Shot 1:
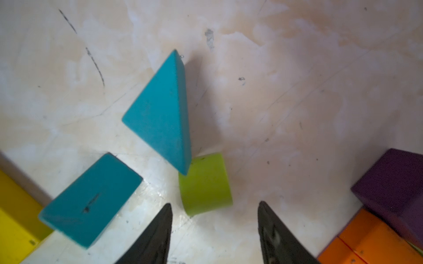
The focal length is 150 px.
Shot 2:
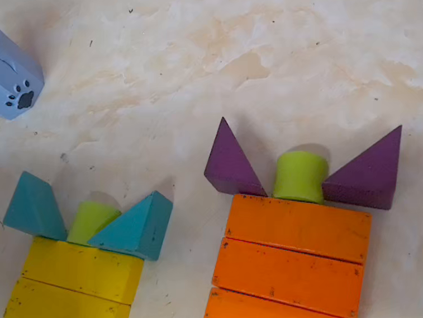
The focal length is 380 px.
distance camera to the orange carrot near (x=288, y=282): 22.4 cm
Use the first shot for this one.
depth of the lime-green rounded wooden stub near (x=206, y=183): 8.9 cm
